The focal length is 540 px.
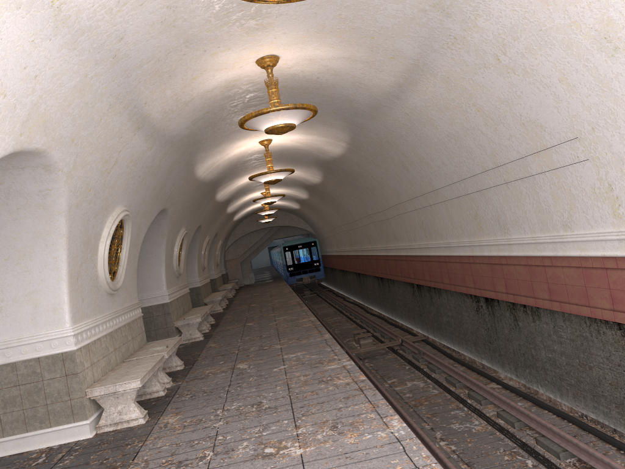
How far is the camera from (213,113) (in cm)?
818

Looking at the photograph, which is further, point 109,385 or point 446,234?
point 446,234

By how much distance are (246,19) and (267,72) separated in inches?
50.1

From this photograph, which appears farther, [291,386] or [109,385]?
[291,386]

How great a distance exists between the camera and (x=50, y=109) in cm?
441

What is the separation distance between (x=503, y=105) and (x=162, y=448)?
5.01 m

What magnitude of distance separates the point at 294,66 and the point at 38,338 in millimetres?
4527

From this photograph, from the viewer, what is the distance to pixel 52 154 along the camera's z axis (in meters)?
4.89

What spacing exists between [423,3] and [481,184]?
3.31 meters

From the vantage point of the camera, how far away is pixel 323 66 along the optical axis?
718cm

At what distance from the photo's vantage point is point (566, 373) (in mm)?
6825

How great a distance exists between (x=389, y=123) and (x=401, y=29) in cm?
306

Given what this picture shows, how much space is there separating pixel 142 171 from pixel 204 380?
10.3ft

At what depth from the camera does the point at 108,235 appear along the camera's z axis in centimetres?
714

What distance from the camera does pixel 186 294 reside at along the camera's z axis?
14623mm

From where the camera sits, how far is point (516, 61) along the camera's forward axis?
5.21 metres

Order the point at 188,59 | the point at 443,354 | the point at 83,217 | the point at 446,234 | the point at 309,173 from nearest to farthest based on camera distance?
the point at 188,59 → the point at 83,217 → the point at 446,234 → the point at 443,354 → the point at 309,173

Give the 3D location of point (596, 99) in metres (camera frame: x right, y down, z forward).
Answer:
(2.48, -1.17, 4.72)

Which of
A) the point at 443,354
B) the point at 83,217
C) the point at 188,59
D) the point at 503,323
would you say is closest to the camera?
the point at 188,59

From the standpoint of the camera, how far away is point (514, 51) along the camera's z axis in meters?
5.09

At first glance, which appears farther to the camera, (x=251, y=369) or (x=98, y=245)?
(x=251, y=369)

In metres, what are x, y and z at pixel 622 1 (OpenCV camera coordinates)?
(2.18, -1.63, 3.80)

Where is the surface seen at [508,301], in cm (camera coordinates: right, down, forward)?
(285, 97, 786)
